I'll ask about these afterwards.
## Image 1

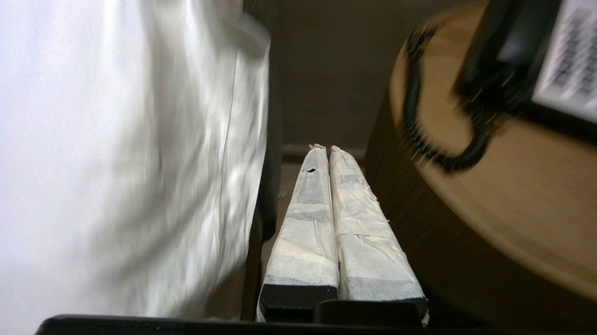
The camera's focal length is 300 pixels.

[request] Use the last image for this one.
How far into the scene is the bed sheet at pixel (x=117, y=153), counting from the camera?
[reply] approx. 0.198 metres
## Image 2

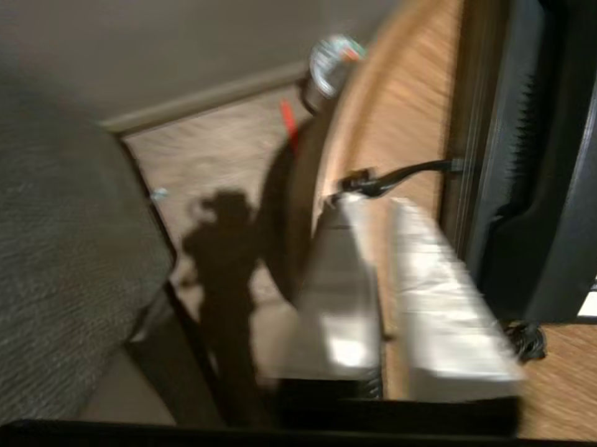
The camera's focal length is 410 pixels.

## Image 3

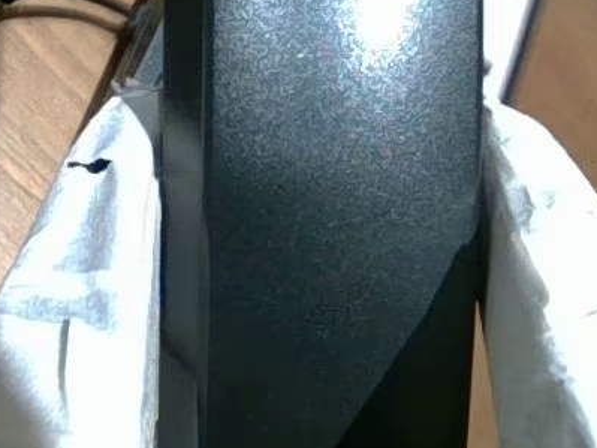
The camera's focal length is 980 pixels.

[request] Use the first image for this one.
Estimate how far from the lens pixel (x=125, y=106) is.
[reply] approx. 0.206 metres
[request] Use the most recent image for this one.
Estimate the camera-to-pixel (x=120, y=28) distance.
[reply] approx. 0.383 metres
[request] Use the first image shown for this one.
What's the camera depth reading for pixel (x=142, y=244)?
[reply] approx. 0.203 metres
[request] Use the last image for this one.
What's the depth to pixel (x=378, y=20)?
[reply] approx. 0.120 metres
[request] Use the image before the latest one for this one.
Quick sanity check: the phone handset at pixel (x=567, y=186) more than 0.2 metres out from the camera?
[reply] no
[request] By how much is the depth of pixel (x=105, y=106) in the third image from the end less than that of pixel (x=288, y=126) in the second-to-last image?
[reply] 0.619 metres
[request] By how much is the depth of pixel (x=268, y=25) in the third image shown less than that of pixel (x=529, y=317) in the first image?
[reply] 0.185 metres
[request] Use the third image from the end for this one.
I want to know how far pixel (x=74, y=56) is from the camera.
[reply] approx. 0.204 metres
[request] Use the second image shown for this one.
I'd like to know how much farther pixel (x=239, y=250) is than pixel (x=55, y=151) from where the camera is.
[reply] approx. 0.452 metres
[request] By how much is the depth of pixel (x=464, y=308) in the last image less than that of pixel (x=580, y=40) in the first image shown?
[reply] 0.182 metres
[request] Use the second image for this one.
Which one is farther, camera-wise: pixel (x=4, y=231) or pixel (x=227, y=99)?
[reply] pixel (x=227, y=99)
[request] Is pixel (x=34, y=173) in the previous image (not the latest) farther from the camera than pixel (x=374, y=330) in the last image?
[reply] yes
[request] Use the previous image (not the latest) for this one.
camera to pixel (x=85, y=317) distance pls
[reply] approx. 0.308 metres
